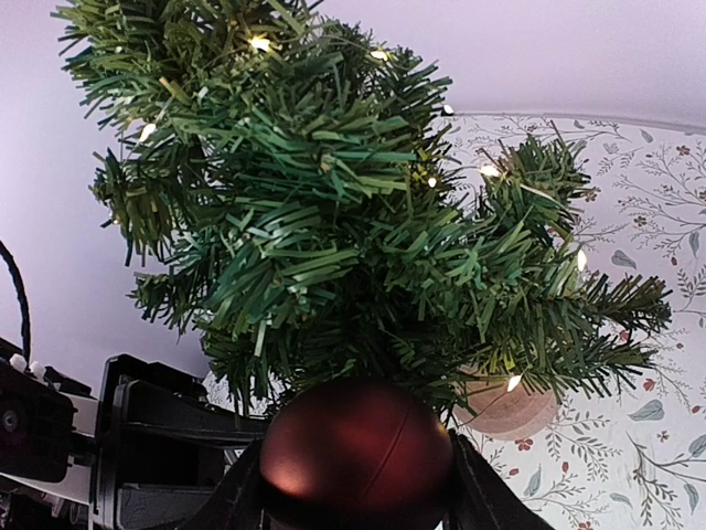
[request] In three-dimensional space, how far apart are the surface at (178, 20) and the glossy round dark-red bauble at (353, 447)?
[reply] 12.8 cm
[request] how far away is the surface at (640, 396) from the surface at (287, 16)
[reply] 37.2 cm
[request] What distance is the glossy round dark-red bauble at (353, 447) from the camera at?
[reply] 6.7 cm
